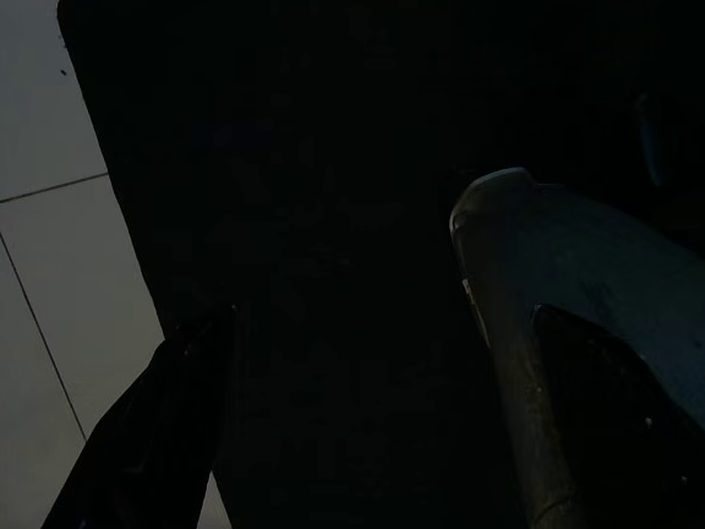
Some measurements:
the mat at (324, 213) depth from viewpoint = 0.58 meters.
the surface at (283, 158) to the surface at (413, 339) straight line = 0.27 meters.
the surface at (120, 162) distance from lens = 0.59 meters.
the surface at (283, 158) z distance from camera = 0.56 meters.
